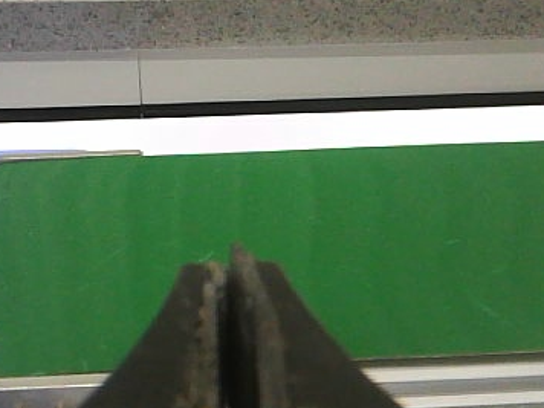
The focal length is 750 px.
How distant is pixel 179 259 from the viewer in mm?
318

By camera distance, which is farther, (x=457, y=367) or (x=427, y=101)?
(x=427, y=101)

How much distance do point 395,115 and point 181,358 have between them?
0.509m

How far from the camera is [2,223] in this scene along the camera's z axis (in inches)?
13.21

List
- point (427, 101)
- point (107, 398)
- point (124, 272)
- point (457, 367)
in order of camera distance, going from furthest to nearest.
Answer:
point (427, 101), point (124, 272), point (457, 367), point (107, 398)

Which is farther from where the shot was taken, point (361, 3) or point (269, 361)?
point (361, 3)

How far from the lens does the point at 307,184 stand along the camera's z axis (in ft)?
1.204

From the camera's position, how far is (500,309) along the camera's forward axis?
0.294 metres

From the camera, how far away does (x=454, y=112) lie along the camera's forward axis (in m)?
0.577

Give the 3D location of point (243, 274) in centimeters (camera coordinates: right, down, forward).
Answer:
(-0.4, 1.0, 10.7)

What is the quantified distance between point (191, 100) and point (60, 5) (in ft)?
0.411

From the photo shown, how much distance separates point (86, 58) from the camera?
55.0cm

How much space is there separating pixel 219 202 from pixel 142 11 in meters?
0.235

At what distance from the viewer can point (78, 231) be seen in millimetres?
333

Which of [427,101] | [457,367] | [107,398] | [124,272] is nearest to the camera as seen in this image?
[107,398]

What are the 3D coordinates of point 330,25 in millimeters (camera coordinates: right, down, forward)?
(44, -133, 553)

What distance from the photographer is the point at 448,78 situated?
600mm

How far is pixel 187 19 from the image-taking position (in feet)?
1.764

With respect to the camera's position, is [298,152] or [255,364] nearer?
[255,364]

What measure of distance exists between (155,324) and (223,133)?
0.467m

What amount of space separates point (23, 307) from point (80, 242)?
0.148ft

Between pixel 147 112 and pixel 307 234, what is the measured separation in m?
0.296

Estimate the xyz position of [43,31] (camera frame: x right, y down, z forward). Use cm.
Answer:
(-16.7, -12.6, 53.2)
